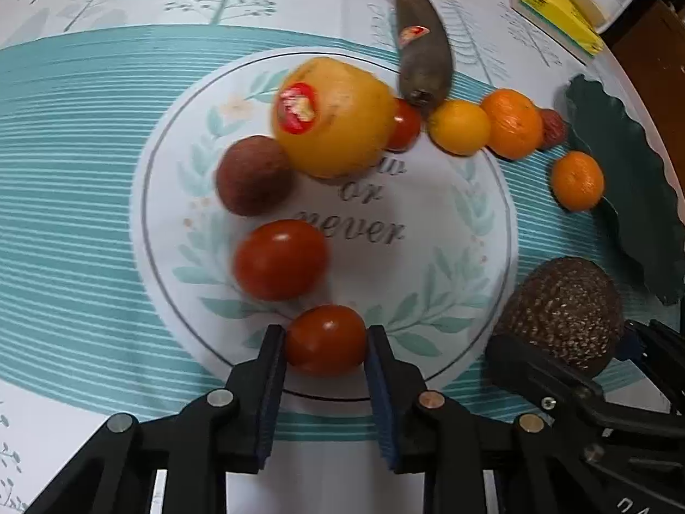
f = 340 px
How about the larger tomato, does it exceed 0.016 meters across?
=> Yes
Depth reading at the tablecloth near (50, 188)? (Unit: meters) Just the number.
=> 0.125
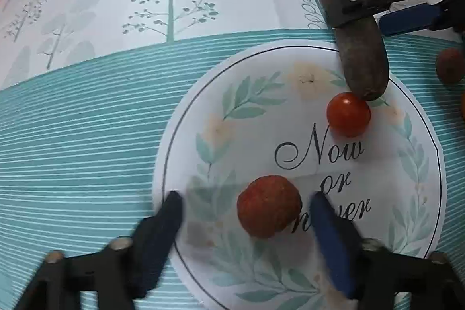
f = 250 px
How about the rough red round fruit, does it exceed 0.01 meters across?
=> Yes
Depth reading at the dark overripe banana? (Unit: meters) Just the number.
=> 0.132
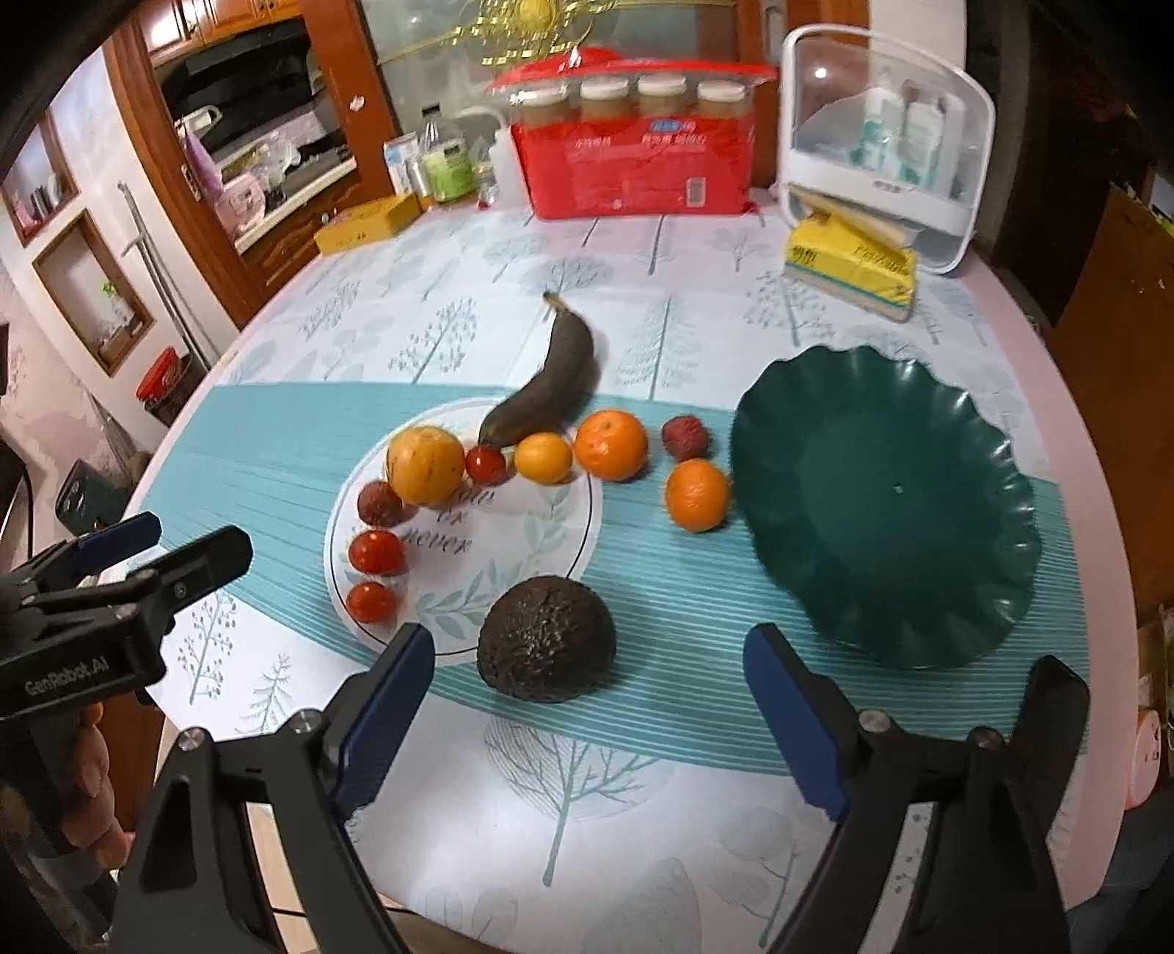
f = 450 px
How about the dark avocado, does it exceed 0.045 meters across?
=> Yes
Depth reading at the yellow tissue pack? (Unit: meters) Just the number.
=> 0.325
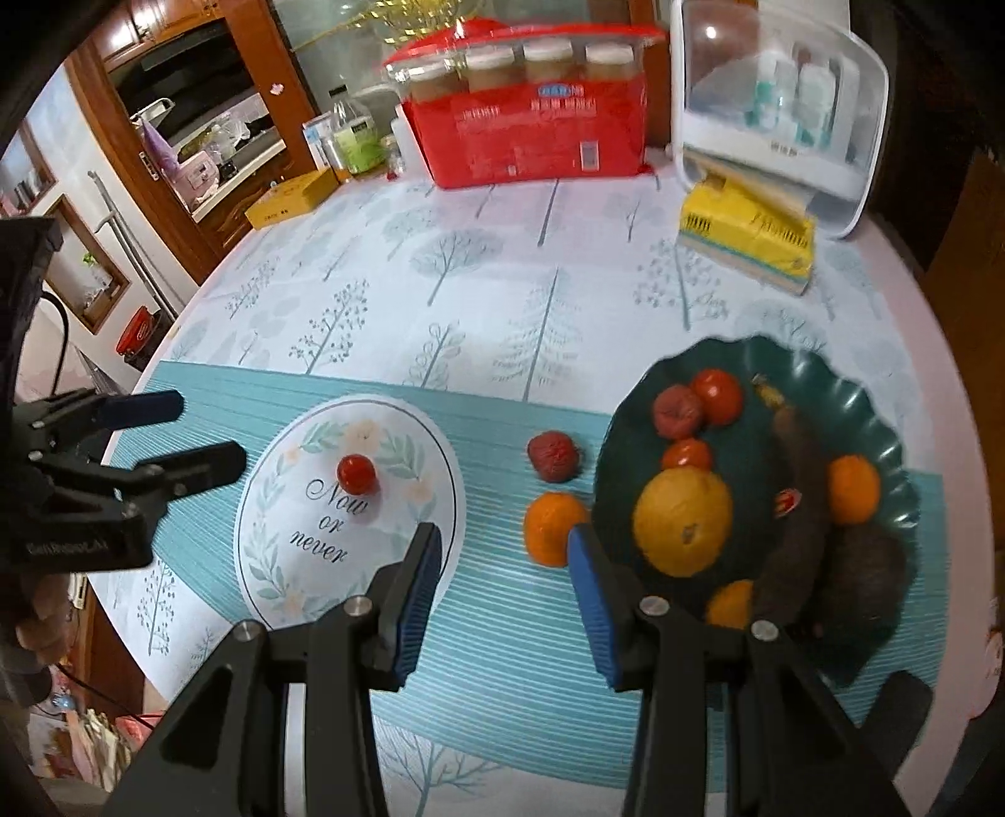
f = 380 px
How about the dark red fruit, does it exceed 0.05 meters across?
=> No
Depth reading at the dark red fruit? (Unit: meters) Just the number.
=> 0.212
